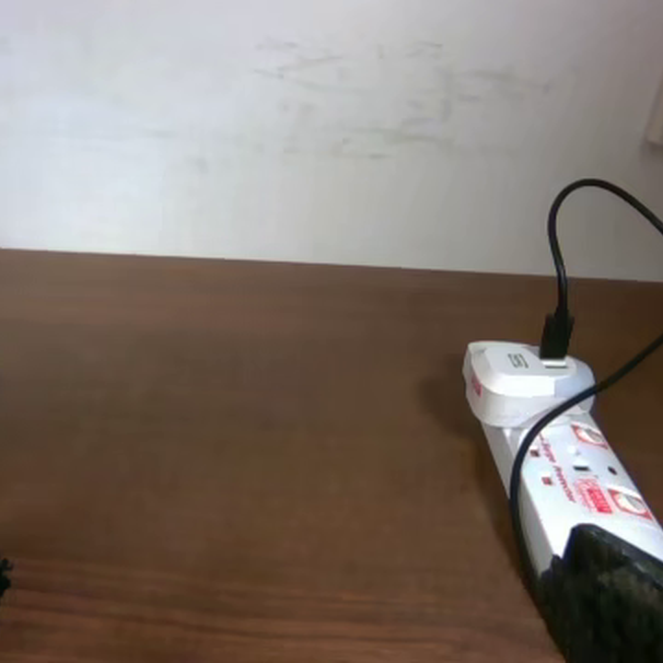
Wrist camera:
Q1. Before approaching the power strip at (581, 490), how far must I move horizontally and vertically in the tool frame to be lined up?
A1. Right by 0.158 meters; down by 0.135 meters.

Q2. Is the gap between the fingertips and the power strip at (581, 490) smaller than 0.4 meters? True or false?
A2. True.

